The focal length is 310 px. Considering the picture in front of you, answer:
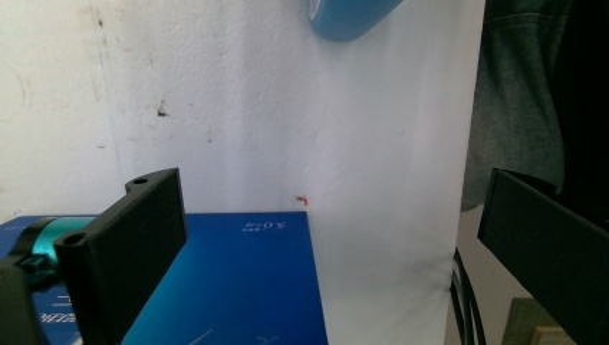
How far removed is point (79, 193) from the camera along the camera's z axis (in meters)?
0.261

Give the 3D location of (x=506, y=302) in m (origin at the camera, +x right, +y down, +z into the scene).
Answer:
(0.714, 0.461, 1.096)

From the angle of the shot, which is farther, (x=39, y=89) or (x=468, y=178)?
(x=468, y=178)

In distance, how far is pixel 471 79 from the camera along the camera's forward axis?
0.840ft

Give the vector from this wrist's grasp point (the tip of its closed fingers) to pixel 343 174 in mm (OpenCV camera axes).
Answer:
(24, -6, 157)

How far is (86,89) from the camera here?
241mm

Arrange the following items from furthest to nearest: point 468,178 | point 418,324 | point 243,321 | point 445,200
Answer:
point 468,178 > point 418,324 > point 445,200 > point 243,321

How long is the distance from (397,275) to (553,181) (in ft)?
0.724

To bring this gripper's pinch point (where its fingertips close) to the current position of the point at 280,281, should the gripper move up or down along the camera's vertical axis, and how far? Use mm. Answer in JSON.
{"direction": "down", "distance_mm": 55}

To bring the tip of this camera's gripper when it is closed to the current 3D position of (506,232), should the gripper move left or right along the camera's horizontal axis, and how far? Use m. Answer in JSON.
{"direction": "right", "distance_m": 0.049}

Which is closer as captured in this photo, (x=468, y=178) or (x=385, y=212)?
(x=385, y=212)

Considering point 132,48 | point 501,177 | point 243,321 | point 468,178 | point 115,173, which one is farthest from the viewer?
point 468,178

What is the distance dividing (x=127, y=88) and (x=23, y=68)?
0.248 ft

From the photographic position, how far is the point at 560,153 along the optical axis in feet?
1.103

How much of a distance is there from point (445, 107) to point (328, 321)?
22.8 cm

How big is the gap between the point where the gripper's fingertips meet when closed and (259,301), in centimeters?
8.4

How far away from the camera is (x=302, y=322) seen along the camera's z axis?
0.484 feet

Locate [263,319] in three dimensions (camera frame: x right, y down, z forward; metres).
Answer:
(-0.020, 0.070, 0.149)

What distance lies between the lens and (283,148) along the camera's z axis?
0.262 m

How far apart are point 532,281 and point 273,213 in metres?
0.209

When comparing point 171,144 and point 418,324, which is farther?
point 418,324

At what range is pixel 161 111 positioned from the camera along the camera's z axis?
248 millimetres

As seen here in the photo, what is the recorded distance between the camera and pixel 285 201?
0.273 meters

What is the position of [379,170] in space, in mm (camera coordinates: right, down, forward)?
(65, -2, 271)

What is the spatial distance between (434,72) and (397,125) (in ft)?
0.168

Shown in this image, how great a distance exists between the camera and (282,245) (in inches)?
8.58
